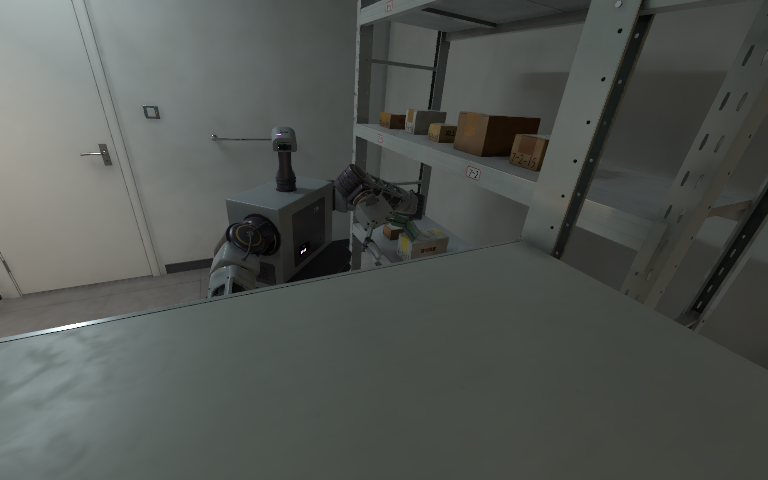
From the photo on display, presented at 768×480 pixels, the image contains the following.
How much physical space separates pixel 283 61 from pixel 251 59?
0.230 metres

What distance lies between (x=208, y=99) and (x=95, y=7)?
0.701 m

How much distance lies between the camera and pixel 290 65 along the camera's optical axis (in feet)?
7.913

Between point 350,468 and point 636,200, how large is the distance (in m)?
0.661

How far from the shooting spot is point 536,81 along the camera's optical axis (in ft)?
4.993

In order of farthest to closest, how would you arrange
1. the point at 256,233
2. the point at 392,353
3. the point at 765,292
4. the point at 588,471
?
1. the point at 765,292
2. the point at 256,233
3. the point at 392,353
4. the point at 588,471

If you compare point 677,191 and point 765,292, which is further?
point 765,292

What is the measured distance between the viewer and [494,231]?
189.6 cm

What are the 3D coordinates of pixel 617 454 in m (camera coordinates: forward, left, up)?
(0.208, -0.157, -0.144)

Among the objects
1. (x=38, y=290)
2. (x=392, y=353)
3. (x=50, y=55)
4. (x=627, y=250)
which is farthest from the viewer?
(x=38, y=290)

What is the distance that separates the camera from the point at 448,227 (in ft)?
7.517

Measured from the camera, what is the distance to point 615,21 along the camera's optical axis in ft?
1.184

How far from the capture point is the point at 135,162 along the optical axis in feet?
7.323

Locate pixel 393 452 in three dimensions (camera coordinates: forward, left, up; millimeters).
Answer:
(198, -6, -136)

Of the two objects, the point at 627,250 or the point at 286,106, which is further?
the point at 286,106

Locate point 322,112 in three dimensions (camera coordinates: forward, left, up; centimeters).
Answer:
(266.6, 53.1, 110.1)

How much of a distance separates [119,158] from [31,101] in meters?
0.490

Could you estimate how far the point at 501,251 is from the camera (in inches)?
18.62

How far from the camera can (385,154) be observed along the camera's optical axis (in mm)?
3008

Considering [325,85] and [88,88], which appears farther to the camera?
[325,85]

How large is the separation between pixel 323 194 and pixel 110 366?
0.906 meters

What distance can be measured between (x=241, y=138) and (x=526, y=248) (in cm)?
247.5

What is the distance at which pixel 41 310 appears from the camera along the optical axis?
7.031 ft
